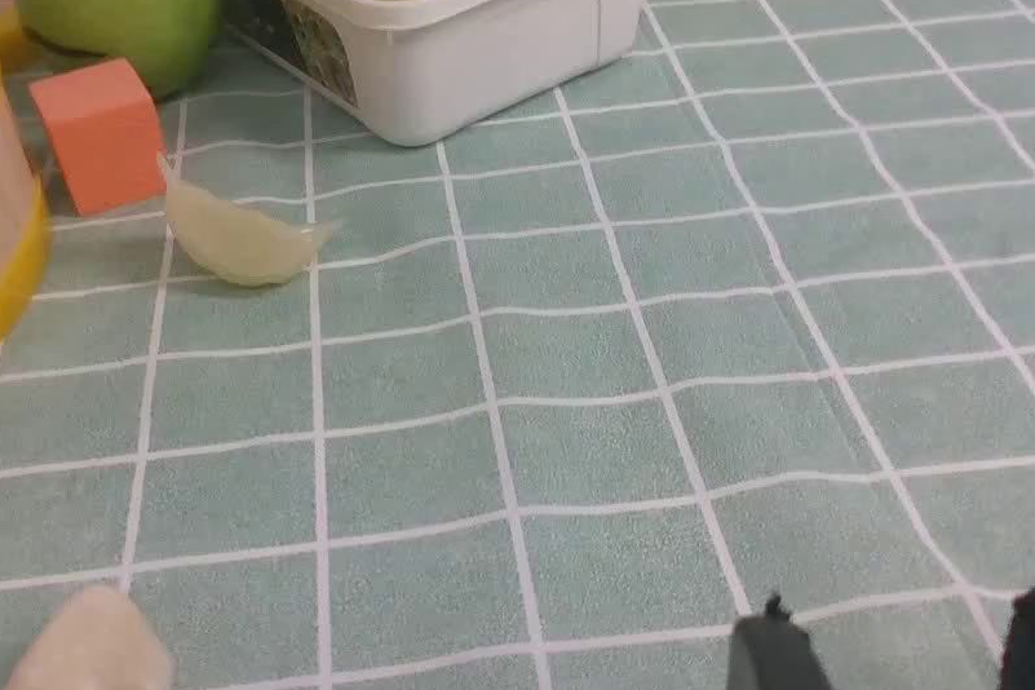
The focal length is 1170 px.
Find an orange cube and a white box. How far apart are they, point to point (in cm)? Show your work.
Orange cube: pixel (96, 104), depth: about 38.1 cm
White box: pixel (423, 62), depth: about 38.5 cm
Difference in the image plane: about 10.7 cm
Depth difference = 38.5 - 38.1 = 0.4 cm
Distance = sqrt(difference in the image plane^2 + depth difference^2) = sqrt(10.7^2 + 0.4^2) = 10.7 cm
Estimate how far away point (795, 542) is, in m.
0.277
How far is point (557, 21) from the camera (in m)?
0.408
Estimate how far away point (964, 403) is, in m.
0.306
